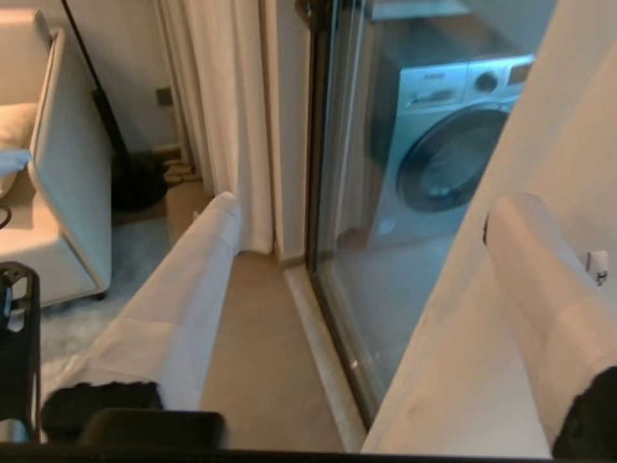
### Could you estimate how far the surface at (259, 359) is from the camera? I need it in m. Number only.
1.56

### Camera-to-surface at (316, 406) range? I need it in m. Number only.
1.43

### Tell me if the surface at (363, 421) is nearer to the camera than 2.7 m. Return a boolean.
True

